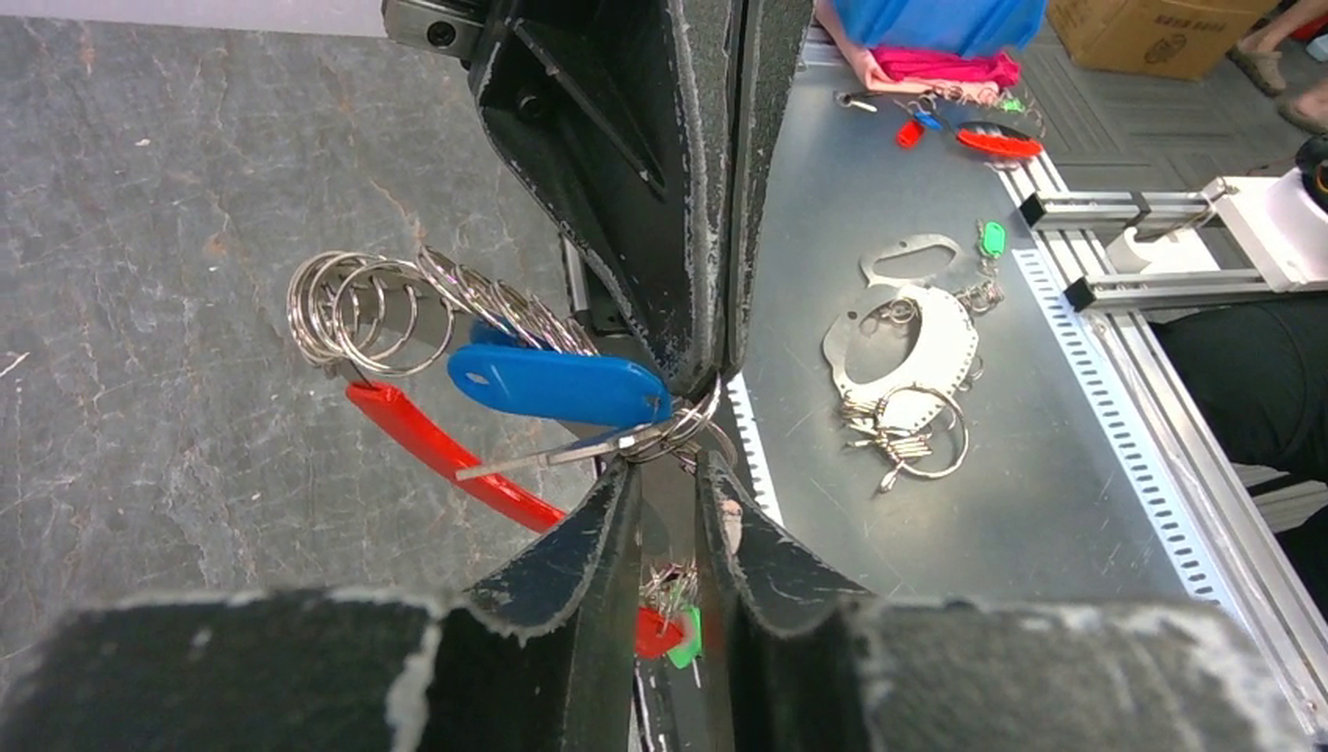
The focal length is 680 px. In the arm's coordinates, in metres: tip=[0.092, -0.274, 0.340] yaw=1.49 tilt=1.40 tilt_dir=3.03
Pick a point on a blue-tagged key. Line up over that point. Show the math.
Blue-tagged key: at (597, 390)
Going straight down, the gripper lands at: (666, 462)
Gap right in the image ≈ -0.017 m
Gap up in the image ≈ 0.011 m
Image right, in the arm's axes = (cos(yaw), sin(yaw)) = (cos(1.49), sin(1.49)) = (0.081, 0.997)
Image up, in the arm's axes = (-sin(yaw), cos(yaw)) = (-0.997, 0.081)
Move = gap right × image right + gap up × image up = -0.017 × (0.081, 0.997) + 0.011 × (-0.997, 0.081) = (-0.012, -0.016) m
New position = tip + move = (0.092, -0.274) + (-0.012, -0.016) = (0.080, -0.290) m
Distance to move = √((-0.012)² + (-0.016)²) = 0.02000 m
Already lined up (within 0.02 m)? 0.02000 ≥ 0.02, so no
